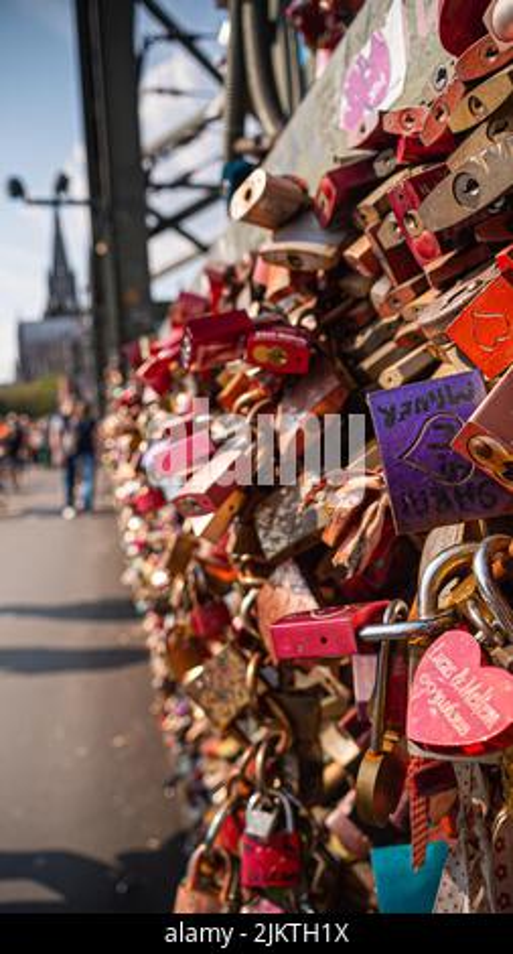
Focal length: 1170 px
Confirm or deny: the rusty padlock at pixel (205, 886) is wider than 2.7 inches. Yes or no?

no

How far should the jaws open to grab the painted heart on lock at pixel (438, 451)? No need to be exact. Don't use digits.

one inch

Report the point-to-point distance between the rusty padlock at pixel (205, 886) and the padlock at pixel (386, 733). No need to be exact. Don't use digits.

eight inches

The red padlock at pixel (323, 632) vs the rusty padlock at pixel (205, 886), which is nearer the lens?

the red padlock

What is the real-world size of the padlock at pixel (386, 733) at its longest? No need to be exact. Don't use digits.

three inches

